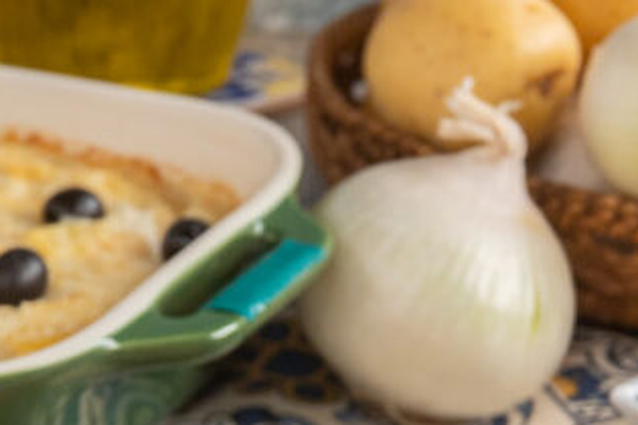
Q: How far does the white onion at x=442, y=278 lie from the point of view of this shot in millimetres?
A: 950 mm
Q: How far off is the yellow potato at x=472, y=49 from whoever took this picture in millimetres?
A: 1008 mm
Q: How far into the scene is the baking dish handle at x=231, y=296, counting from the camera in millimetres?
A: 912 mm
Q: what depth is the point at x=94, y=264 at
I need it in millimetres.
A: 942 mm
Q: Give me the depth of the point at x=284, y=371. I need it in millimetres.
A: 1014 mm
